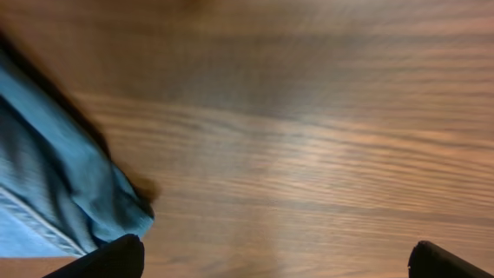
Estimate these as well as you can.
Prompt: how far left or right do the fingers have to go to be in line with the denim seen at (72, 205)
(a) left 12.0 cm (b) right 12.0 cm
Response: (a) left 12.0 cm

Prompt: How far in front of the end effector tip, along its axis, is the denim seen at (72, 205)?
(a) 6.1 cm (b) 2.9 cm (c) 4.3 cm
Response: (a) 6.1 cm

